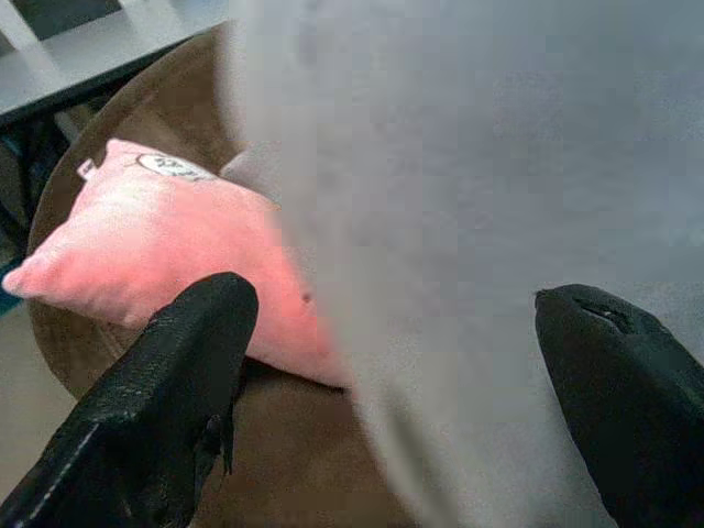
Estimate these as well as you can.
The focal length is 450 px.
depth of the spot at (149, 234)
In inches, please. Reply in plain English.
About 14.9in.
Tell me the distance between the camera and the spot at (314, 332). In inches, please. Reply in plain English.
Somewhere near 17.6in.
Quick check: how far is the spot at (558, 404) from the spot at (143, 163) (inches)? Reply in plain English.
Just about 18.9in.
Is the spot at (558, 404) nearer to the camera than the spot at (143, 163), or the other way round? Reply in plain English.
The nearer one is the spot at (558, 404).
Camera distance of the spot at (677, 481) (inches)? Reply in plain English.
Roughly 2.5in from the viewpoint.
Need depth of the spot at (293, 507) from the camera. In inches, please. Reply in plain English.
The spot at (293, 507) sits about 18.6in away.
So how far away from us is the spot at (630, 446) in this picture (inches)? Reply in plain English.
Approximately 2.8in.
